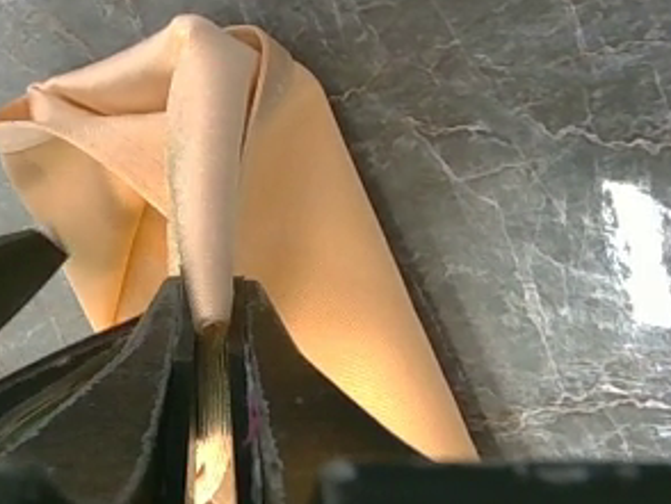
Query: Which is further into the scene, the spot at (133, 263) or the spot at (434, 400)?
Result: My answer is the spot at (133, 263).
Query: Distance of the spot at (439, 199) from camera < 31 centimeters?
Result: yep
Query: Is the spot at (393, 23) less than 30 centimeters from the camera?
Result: yep
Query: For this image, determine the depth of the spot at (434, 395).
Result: Depth: 18.8 centimeters.
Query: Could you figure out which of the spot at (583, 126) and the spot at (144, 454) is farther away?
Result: The spot at (583, 126) is the farther one.
